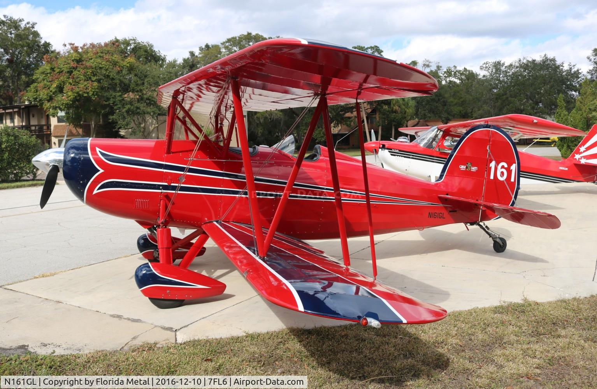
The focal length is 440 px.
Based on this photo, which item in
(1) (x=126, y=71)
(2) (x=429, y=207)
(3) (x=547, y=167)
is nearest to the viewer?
(2) (x=429, y=207)

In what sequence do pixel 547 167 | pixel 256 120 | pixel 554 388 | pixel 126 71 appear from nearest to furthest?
pixel 554 388, pixel 547 167, pixel 126 71, pixel 256 120

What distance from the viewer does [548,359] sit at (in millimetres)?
3789

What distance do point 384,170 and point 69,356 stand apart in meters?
4.77

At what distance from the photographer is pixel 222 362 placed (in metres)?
3.72

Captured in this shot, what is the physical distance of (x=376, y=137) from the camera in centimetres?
5119

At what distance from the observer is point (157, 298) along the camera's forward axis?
4980 millimetres

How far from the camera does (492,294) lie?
5.50 meters

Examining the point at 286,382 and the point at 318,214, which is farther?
the point at 318,214

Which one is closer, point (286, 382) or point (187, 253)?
point (286, 382)

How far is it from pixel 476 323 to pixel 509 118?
8.19 metres

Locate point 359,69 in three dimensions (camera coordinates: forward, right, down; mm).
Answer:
(3695, 512, -1055)

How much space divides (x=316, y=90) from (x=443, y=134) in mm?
10063

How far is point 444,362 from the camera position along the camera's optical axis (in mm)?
3752

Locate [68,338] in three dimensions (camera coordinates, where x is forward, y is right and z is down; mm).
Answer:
(4207, -2199, 1376)

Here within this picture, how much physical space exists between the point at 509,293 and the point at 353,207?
2302mm

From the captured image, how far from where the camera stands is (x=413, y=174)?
45.5 ft

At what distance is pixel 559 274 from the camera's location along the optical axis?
631 cm

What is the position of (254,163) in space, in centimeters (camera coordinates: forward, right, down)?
(594, -59, -41)

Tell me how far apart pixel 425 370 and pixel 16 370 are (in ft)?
10.9

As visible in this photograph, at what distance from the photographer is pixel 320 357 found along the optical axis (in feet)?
12.7

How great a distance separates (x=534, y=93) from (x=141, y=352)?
7557cm

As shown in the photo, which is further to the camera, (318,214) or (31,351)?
(318,214)
